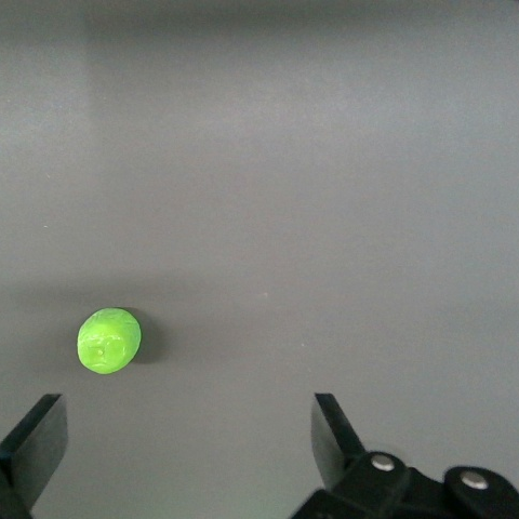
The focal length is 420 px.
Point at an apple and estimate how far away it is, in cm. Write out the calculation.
Position in the image: (109, 340)
Endpoints: (83, 365), (133, 316)
Apparent size = sqrt((133 - 83)^2 + (365 - 316)^2) = 70 px
Real size ≈ 8.4 cm
Depth = focal length * real size / apparent size = 420 * 8.4 / 70 = 50.4 cm
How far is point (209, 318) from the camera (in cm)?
55.0
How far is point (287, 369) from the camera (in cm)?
56.5
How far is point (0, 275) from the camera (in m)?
0.542
